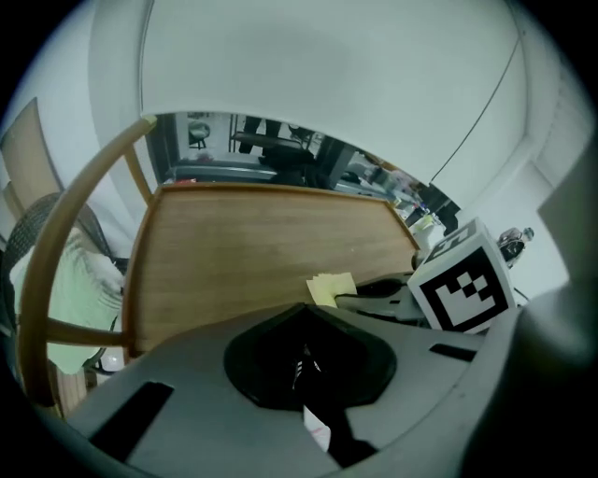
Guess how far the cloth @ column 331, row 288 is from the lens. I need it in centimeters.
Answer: ~19.5 centimeters
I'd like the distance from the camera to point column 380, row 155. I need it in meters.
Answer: ~0.607 meters
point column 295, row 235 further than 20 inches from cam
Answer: No
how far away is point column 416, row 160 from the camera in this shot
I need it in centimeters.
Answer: ~65.7 centimeters
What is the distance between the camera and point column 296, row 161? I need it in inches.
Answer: ~30.9 inches
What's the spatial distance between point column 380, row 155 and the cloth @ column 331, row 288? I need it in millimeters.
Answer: ~736 millimeters
